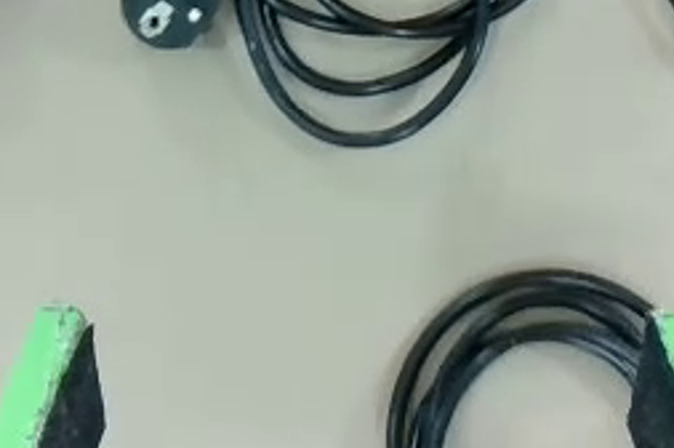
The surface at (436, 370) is 0.0 cm above the tabletop.
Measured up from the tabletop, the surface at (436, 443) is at 1.5 cm.
